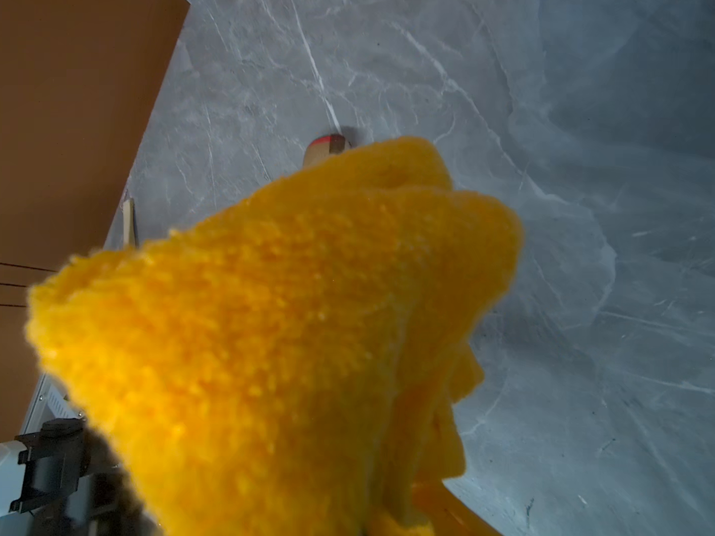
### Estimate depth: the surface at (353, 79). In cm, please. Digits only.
43.6

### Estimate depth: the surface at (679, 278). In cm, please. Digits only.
30.0

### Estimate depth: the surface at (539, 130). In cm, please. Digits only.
34.9

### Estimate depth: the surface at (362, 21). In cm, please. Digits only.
44.5

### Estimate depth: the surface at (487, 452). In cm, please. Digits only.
32.5

